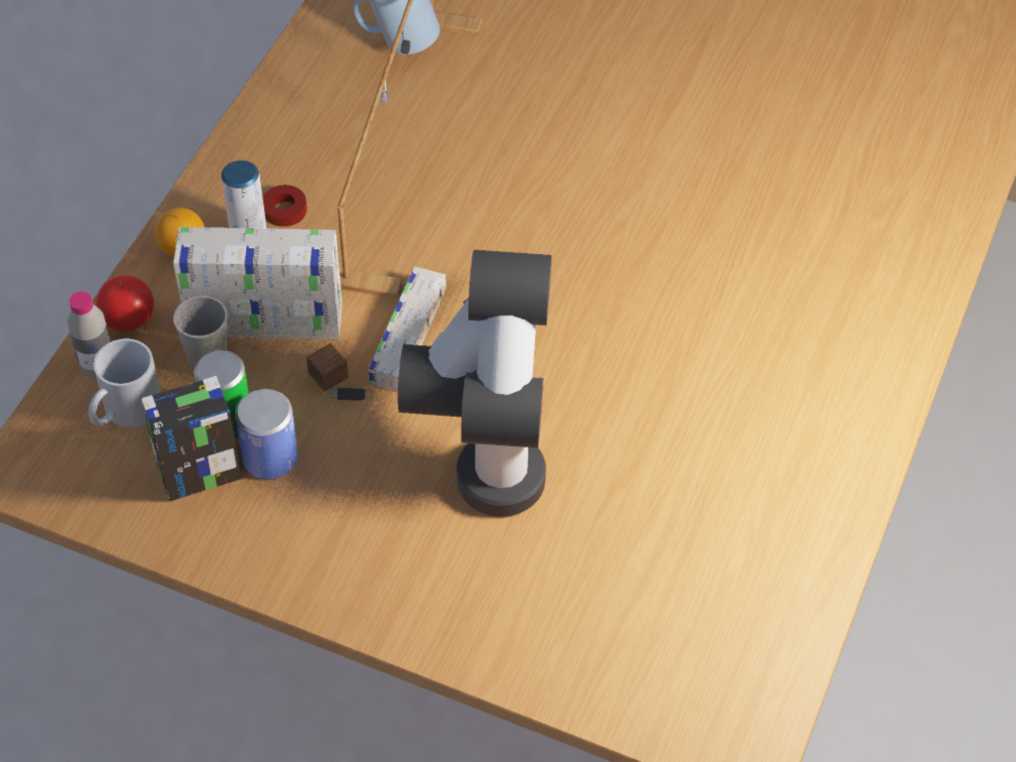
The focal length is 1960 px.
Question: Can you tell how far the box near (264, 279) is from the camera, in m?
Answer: approx. 2.65 meters

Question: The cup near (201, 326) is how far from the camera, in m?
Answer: approx. 2.71 meters

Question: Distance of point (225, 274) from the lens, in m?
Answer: approx. 2.64 meters

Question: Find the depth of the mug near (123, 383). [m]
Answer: approx. 2.70 meters

